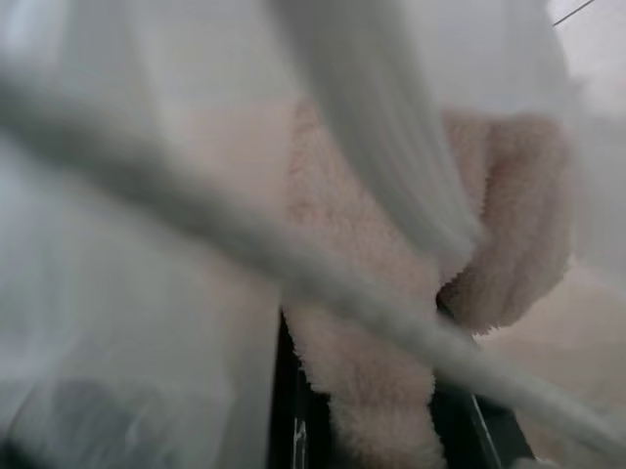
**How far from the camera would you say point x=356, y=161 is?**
3.0 in

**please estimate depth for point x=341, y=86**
3.0 in

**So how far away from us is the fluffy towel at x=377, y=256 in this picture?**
2.9 in

